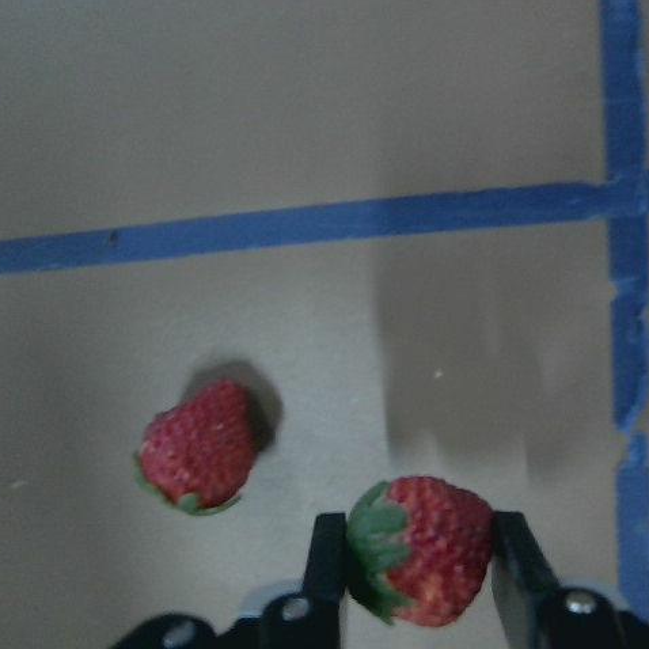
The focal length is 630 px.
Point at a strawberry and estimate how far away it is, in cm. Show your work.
Pixel: (418, 534)
Edges: (351, 548), (491, 553)
Size in the image = √((491 − 351)² + (553 − 548)²) = 140 px
True size ≈ 3.1 cm
Depth = focal length × true size ÷ size in the image = 630 × 3.1 ÷ 140 = 13.9 cm
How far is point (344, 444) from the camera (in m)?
0.182
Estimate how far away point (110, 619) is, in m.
0.211
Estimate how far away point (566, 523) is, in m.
0.177
